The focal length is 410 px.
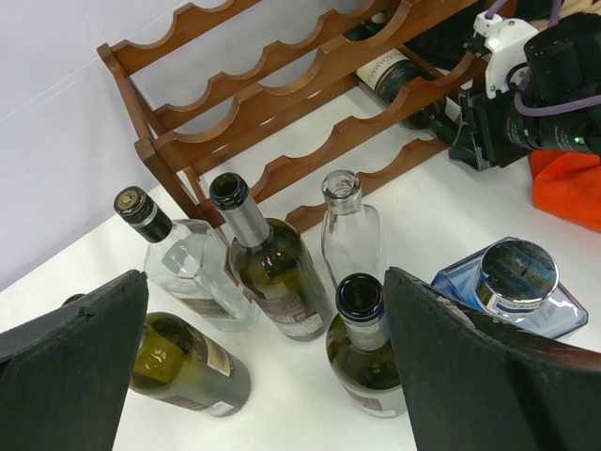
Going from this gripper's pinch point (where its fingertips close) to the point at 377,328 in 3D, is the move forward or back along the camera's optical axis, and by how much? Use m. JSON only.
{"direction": "forward", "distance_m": 0.098}

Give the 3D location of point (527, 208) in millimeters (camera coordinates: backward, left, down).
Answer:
(-548, -293, -22)

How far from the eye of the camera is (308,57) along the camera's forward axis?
71.2 cm

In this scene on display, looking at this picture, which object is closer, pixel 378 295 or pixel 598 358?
pixel 598 358

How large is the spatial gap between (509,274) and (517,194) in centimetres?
41.2

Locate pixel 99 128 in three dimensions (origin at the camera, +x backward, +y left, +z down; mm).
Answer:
(-600, 310, -150)

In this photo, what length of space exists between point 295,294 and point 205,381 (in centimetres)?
12.0

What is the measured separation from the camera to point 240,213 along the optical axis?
0.305 meters

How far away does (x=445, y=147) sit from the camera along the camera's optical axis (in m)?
0.616

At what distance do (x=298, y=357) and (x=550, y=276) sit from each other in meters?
0.364

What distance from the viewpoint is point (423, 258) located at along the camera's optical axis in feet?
1.782

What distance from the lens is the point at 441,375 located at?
0.332 feet

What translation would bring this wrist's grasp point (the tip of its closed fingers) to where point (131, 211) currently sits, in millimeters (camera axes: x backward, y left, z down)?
(-173, 124, -30)

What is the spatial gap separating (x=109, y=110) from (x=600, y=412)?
0.659m

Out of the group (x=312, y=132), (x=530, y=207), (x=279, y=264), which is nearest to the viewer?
(x=279, y=264)

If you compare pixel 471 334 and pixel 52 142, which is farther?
pixel 52 142

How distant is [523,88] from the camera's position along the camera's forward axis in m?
0.405

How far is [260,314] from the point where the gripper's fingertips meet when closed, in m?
0.416

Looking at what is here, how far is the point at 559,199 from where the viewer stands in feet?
1.677

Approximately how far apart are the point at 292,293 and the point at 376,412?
14.2cm

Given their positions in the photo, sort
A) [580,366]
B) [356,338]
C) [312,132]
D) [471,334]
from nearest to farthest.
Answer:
[580,366], [471,334], [356,338], [312,132]

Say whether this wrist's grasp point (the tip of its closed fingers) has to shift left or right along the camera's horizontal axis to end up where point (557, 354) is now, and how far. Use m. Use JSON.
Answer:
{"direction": "right", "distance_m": 0.060}

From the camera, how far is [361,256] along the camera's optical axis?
0.367 meters

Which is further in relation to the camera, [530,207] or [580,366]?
[530,207]

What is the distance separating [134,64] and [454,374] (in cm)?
53.6

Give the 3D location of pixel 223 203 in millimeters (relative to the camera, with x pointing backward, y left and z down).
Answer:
(-291, 57, -16)

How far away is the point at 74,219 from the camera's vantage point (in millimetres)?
673
